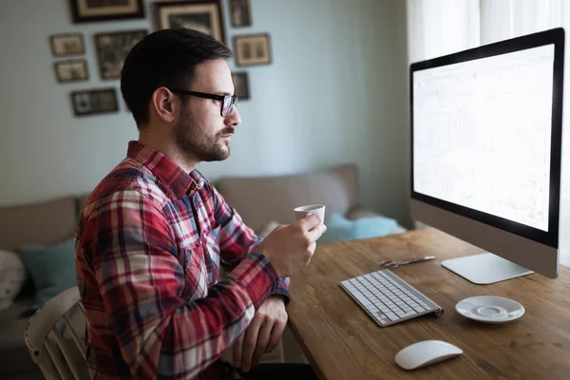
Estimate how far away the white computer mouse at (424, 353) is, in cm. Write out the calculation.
Edges: (395, 363), (456, 345)
True size ≈ 11.5 cm
Apparent size = √((456 - 395)² + (363 - 345)²) = 64 px
Focal length ≈ 440 px
Distance from the camera = focal length · true size / apparent size = 440 · 11.5 / 64 = 79.1 cm
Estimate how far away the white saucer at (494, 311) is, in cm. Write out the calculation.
Edges: (454, 306), (524, 312)
True size ≈ 15.1 cm
Apparent size = √((524 - 454)² + (312 - 306)²) = 70 px
Distance from the camera = focal length · true size / apparent size = 440 · 15.1 / 70 = 94.9 cm
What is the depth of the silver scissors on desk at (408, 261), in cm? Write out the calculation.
Edges: (380, 265), (435, 259)
True size ≈ 16.7 cm
Apparent size = √((435 - 380)² + (265 - 259)²) = 55 px
Distance from the camera = focal length · true size / apparent size = 440 · 16.7 / 55 = 133.6 cm
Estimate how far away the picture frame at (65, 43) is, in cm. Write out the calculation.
Edges: (50, 46), (84, 43)
True size ≈ 20.9 cm
Apparent size = √((84 - 50)² + (46 - 43)²) = 34 px
Distance from the camera = focal length · true size / apparent size = 440 · 20.9 / 34 = 270.5 cm
